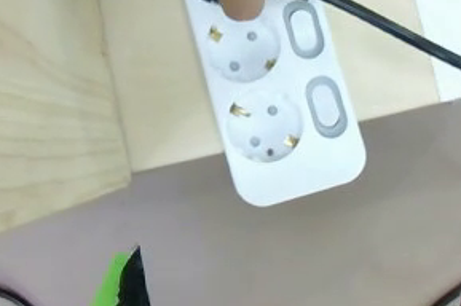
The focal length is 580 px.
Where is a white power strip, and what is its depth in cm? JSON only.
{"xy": [275, 80], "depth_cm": 29.3}
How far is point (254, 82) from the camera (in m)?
0.29
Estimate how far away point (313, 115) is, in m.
0.29
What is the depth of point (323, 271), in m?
0.38
